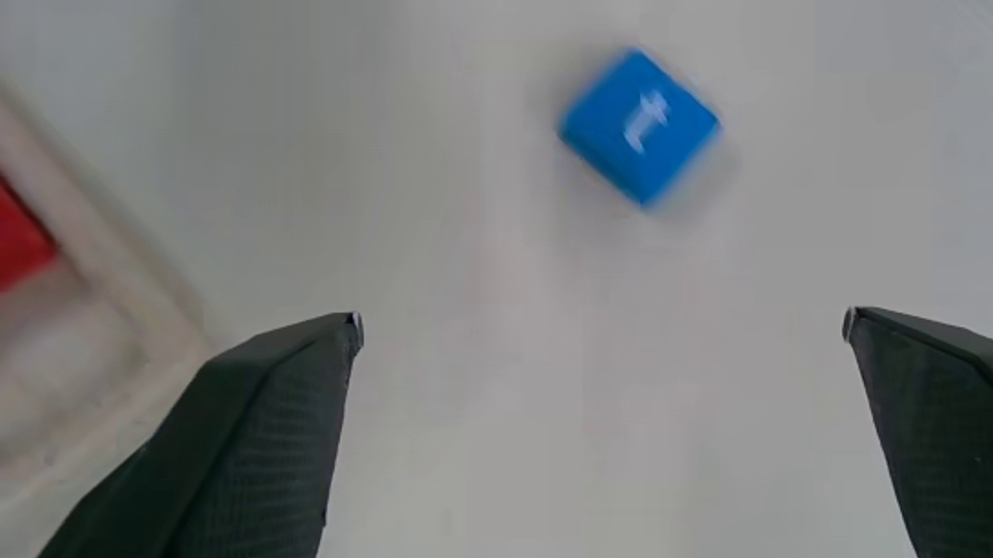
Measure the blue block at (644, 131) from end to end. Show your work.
True span ≈ 3.1 cm
Edges: (594, 88), (683, 165)
Span in the image = √((683 − 594)² + (165 − 88)²) = 118 px
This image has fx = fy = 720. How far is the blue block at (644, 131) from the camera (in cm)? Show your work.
Distance = focal length × true span ÷ span in the image = 720 × 3.1 ÷ 118 = 18.9 cm
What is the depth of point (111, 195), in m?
0.16
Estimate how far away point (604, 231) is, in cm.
18.0
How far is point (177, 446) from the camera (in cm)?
6.3
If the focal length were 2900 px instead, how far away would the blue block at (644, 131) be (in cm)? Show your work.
Distance = focal length × true span ÷ span in the image = 2900 × 3.1 ÷ 118 = 76.2 cm
